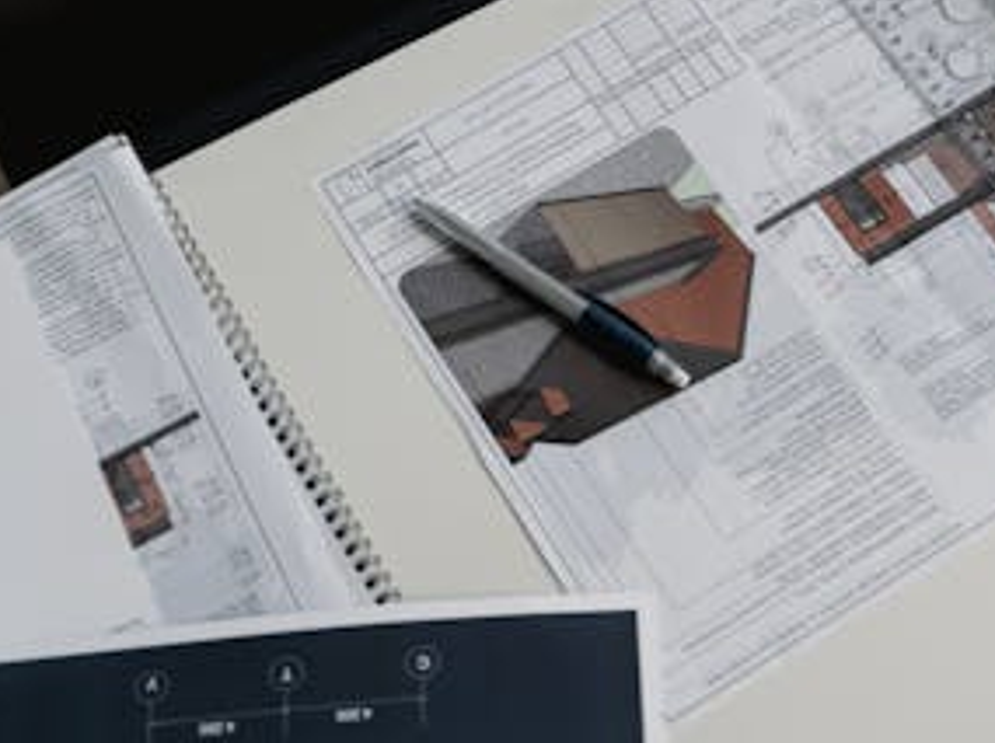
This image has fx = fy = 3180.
longest side of the black pen: 0.5 feet
the architectural blueprint seen at (874, 214) / the black pen seen at (560, 298) distance: 0.5 feet
depth of the black pen: 4.5 feet
depth to the architectural blueprint seen at (874, 214): 4.6 feet
